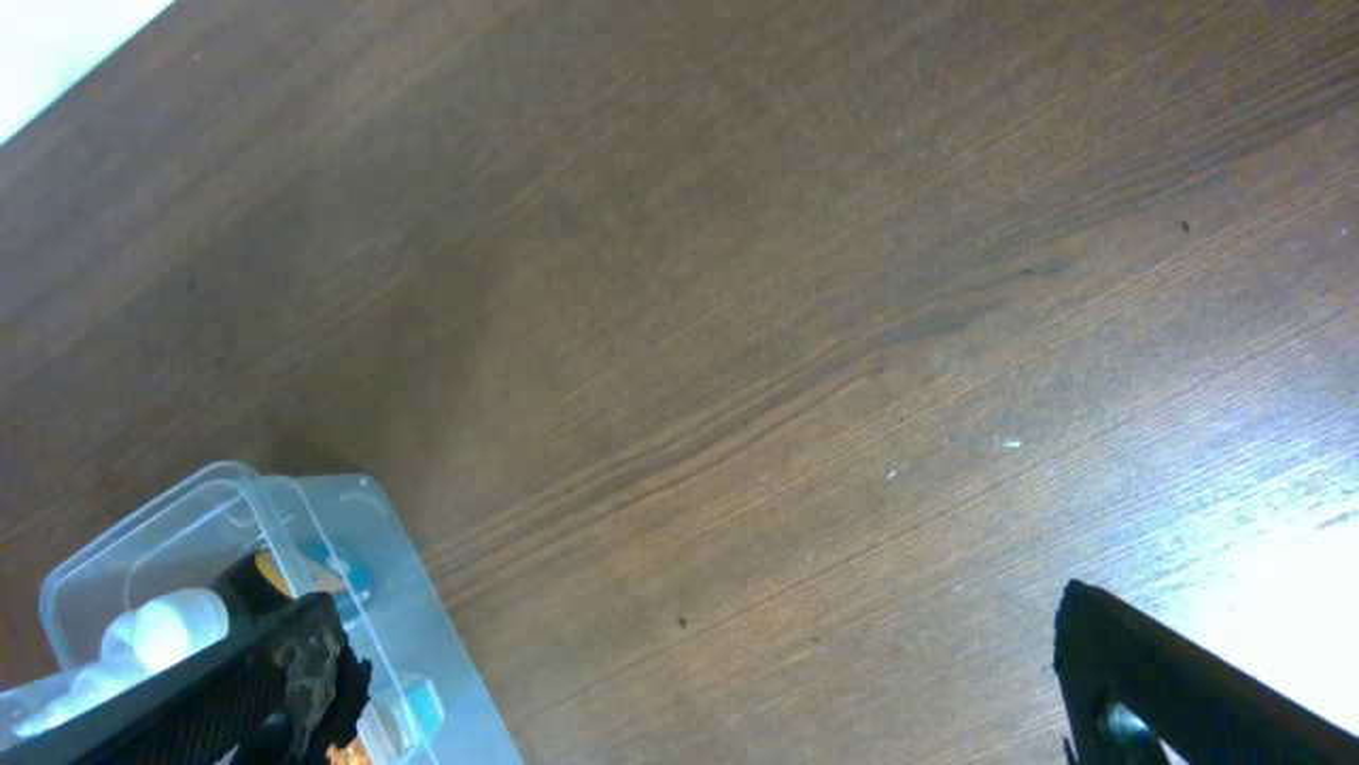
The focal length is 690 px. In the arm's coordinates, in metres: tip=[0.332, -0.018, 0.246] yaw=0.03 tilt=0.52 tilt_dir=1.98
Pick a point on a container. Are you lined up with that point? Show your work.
Container: pixel (323, 521)
Where the gripper would land: (782, 474)
Offset right in the picture ~ -0.211 m
Offset up in the picture ~ -0.022 m
Picture right, in the arm's axes = (cos(yaw), sin(yaw)) = (cos(0.03), sin(0.03)) = (1.000, 0.030)
Picture up, in the arm's axes = (-sin(yaw), cos(yaw)) = (-0.030, 1.000)
Move = offset right * picture right + offset up * picture up = -0.211 * (1.000, 0.030) + (-0.022) * (-0.030, 1.000) = (-0.210, -0.028) m
Target = tip + move = (0.332, -0.018) + (-0.210, -0.028) = (0.122, -0.046) m
Distance to move = sqrt((-0.210)**2 + (-0.028)**2) = 0.212 m
Lined up (within 0.02 m)? 0.212 >= 0.02, so no
